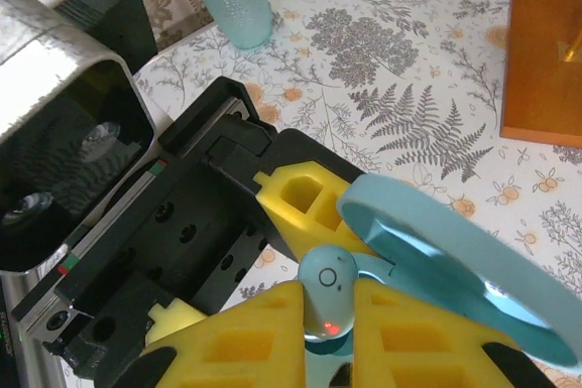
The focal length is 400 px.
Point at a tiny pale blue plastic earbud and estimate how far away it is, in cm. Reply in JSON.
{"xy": [327, 272], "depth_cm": 9.0}
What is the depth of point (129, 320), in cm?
10.2
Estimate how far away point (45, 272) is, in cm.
38.1
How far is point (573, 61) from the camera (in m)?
0.397
